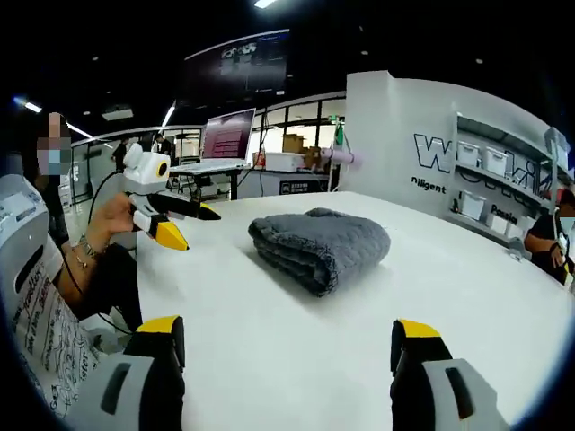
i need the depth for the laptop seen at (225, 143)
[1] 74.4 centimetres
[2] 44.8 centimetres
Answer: 1
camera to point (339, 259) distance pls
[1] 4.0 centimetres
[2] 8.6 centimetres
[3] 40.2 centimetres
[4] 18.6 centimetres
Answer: 4
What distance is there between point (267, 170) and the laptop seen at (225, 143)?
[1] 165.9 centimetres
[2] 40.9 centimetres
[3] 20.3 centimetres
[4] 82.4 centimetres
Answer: 1
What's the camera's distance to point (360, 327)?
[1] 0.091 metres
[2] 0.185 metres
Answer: 2
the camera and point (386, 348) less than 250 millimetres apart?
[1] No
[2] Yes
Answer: 2
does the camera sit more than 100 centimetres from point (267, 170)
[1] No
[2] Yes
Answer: 2
